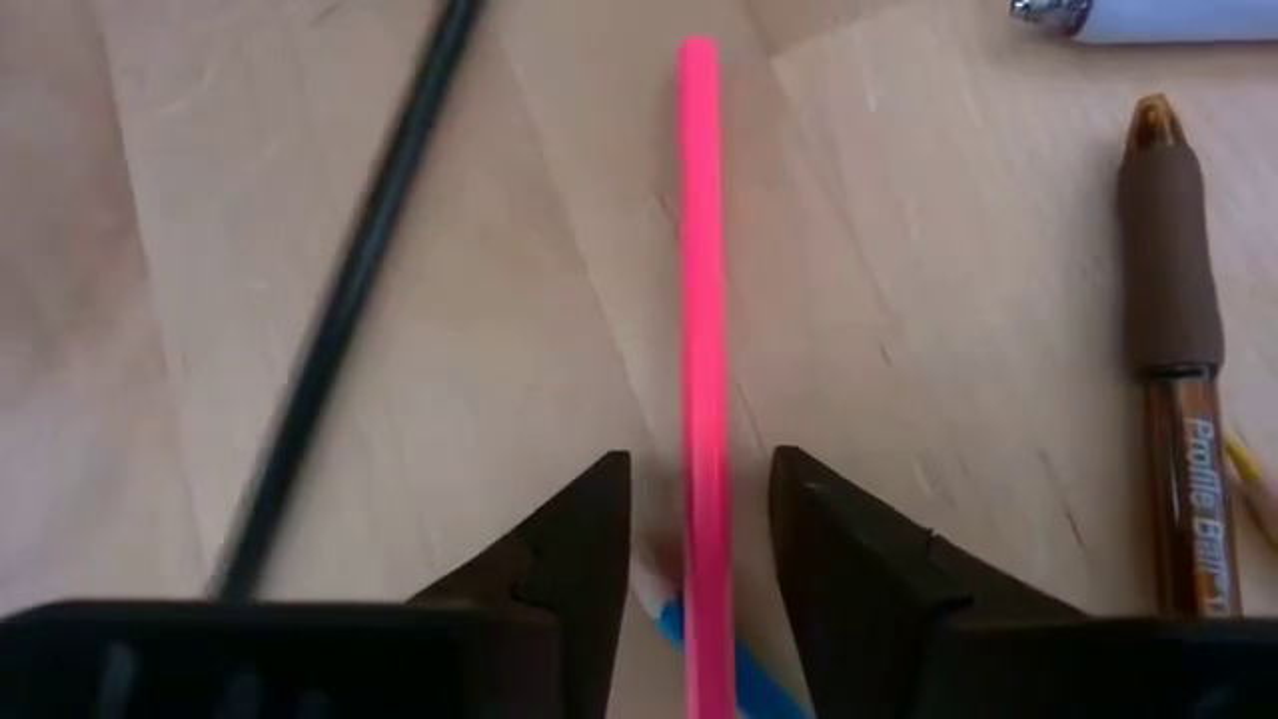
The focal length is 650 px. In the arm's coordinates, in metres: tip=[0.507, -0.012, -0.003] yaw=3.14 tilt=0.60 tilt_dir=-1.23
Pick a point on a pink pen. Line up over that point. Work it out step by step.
Pink pen: at (707, 582)
Going straight down, the gripper lands at: (704, 479)
Gap right in the image ~ 0.002 m
Gap up in the image ~ -0.016 m
Image right, in the arm's axes = (cos(yaw), sin(yaw)) = (cos(3.14), sin(3.14)) = (-1.000, 0.002)
Image up, in the arm's axes = (-sin(yaw), cos(yaw)) = (-0.002, -1.000)
Move = gap right * image right + gap up * image up = 0.002 * (-1.000, 0.002) + (-0.016) * (-0.002, -1.000) = (-0.002, 0.016) m
New position = tip + move = (0.507, -0.012) + (-0.002, 0.016) = (0.505, 0.004) m
Distance to move = sqrt((-0.002)**2 + 0.016**2) = 0.016 m
Lined up to begin with (within 0.02 m)? 0.016 < 0.02, so yes
